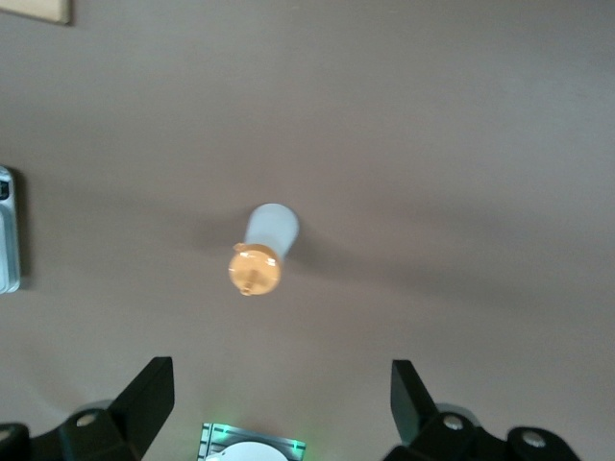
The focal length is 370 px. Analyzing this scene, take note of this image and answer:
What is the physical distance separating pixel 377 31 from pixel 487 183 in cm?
25.0

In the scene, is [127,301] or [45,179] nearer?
[45,179]

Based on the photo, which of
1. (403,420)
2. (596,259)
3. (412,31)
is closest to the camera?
(403,420)

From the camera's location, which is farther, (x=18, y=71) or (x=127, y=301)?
(x=127, y=301)

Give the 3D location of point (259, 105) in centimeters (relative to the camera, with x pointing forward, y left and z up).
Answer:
(49.1, 6.6, 16.8)

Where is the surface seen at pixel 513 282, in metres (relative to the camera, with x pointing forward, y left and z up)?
(0.559, -0.308, -0.077)

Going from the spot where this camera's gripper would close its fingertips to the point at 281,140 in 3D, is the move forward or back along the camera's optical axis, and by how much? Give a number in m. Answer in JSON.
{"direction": "forward", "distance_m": 0.342}

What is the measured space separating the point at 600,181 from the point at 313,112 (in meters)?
0.401

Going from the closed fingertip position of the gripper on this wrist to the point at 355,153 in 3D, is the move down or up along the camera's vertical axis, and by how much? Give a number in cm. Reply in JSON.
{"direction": "up", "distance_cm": 16.7}

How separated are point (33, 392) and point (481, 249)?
82.1 cm

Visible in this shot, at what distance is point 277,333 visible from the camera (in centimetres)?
61.2

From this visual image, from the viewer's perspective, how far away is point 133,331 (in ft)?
2.050

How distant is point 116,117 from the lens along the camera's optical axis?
0.507 m

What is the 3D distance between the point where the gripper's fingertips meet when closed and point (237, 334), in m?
0.478

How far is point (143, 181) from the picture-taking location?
1.756 feet

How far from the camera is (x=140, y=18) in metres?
0.464

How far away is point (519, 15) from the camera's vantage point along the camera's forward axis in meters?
0.442

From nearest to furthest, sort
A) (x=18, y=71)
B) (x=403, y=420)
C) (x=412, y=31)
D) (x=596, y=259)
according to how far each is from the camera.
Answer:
(x=403, y=420)
(x=412, y=31)
(x=18, y=71)
(x=596, y=259)

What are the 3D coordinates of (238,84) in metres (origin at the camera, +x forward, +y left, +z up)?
(0.484, 0.093, 0.194)

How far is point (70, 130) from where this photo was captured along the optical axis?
20.31 inches

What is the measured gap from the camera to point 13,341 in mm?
644

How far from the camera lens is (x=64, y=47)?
0.480 m

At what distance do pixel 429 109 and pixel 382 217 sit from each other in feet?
0.513

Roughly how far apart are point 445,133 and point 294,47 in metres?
0.225

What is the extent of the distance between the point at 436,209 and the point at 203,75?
14.40 inches

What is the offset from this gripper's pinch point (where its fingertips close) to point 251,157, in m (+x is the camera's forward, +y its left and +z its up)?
(0.351, 0.071, 0.164)

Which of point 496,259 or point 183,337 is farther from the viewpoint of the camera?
point 183,337
